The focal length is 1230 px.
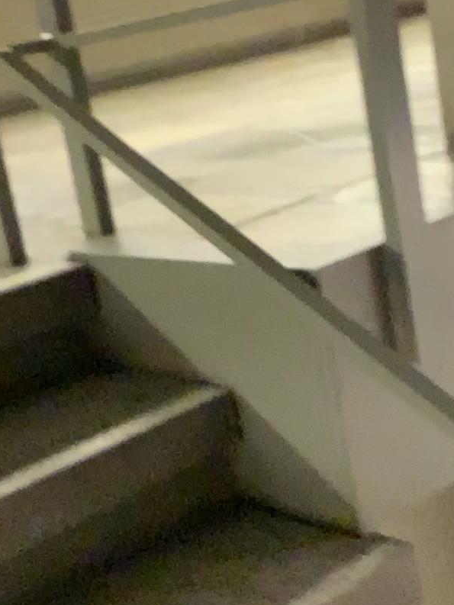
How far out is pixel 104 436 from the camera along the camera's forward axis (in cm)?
153

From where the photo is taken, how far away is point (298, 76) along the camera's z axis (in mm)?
3706

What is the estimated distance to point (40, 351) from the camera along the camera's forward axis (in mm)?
1771

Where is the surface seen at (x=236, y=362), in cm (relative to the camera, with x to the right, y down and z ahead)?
(1, 8, 162)

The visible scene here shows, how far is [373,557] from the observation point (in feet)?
4.98

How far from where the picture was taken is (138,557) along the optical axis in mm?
1594

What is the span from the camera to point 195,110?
336cm

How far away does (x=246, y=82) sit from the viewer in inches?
146

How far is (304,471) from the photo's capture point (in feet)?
5.25

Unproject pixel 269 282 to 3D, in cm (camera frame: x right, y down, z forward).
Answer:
(5, -2, 152)

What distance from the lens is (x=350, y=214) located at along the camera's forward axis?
180cm

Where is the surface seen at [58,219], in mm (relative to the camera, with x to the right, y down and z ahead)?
(-341, -168, 2493)
